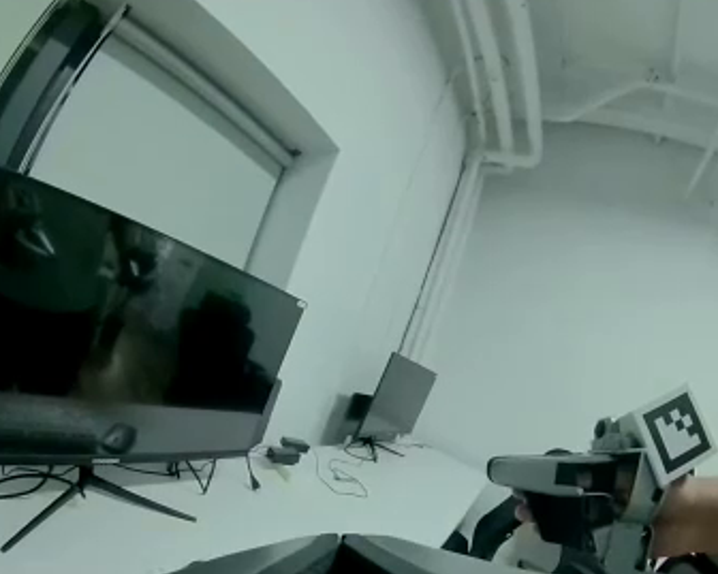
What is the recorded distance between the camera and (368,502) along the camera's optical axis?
31.48 inches

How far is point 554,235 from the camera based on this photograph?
2022mm

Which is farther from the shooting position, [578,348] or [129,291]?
[578,348]

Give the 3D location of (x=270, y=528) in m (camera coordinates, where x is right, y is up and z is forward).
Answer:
(-0.179, -0.474, 0.511)

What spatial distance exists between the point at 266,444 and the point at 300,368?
29.7 cm

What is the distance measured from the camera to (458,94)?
196.6 cm

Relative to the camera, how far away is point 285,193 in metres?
1.150

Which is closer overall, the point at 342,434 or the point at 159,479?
the point at 159,479

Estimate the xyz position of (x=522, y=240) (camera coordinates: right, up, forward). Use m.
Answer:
(1.078, 0.348, 2.104)

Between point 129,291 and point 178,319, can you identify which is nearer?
point 129,291

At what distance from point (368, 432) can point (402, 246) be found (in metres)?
0.921

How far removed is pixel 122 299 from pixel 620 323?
2271 millimetres

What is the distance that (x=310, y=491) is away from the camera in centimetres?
73.8

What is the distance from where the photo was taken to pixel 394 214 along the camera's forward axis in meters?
1.505

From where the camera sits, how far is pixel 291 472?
81.6cm

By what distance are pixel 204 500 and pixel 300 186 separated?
3.236 feet

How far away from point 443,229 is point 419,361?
85.8cm

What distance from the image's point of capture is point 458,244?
215.1 centimetres

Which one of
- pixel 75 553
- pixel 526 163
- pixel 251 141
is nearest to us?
pixel 75 553

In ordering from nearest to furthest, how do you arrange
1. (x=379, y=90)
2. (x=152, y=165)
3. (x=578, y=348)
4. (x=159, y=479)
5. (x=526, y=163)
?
1. (x=159, y=479)
2. (x=152, y=165)
3. (x=379, y=90)
4. (x=578, y=348)
5. (x=526, y=163)

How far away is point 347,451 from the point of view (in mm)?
1214

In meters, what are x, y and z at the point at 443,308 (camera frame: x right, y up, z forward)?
(0.547, -0.126, 2.092)

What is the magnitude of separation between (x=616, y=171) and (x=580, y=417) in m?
1.683
